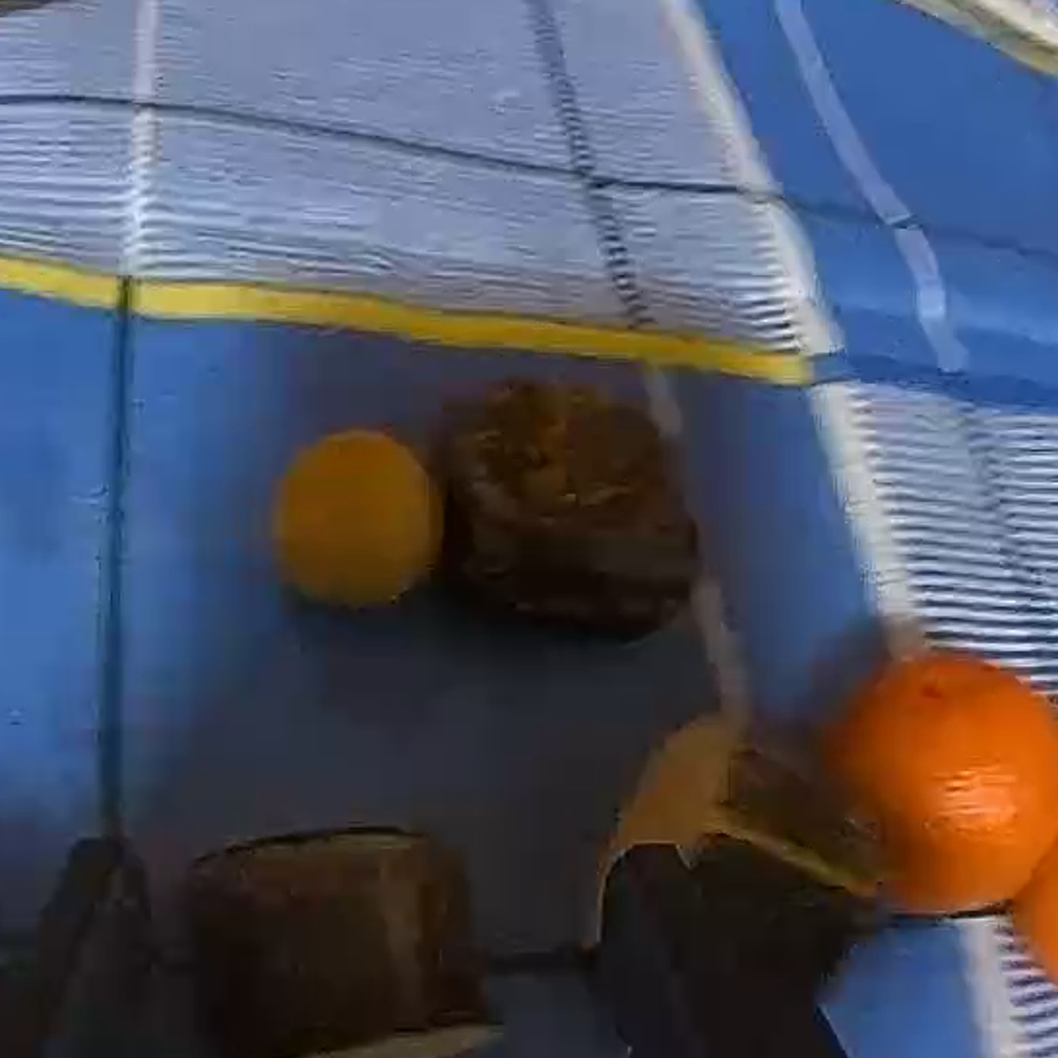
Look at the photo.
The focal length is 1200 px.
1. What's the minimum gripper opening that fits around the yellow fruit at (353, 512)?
around 2 cm
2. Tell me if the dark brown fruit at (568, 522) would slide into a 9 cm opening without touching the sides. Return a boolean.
true
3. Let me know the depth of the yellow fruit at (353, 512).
around 16 cm
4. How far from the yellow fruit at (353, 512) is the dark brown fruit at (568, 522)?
around 3 cm
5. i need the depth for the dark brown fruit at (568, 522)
around 17 cm
